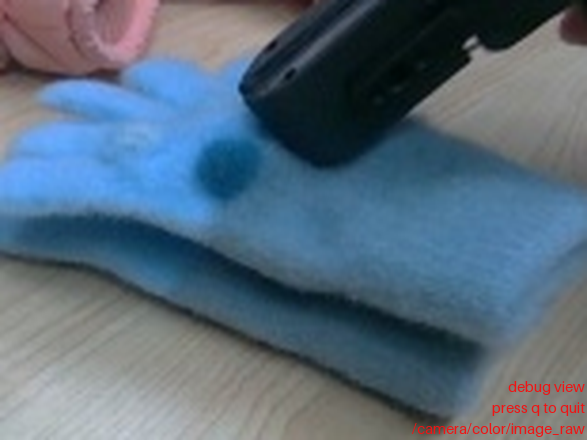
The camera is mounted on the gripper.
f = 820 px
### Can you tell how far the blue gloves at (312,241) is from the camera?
0.171 m

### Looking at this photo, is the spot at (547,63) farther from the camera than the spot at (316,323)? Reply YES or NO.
YES

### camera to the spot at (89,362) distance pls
0.170 m

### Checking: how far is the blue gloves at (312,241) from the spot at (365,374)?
0.029 m

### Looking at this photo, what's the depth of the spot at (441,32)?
0.162 m

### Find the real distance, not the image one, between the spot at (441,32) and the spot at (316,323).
0.063 m

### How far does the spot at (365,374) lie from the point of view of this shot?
0.174 m

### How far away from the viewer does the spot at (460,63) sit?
0.167 m

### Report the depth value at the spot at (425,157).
0.185 m

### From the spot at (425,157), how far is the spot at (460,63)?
0.025 m

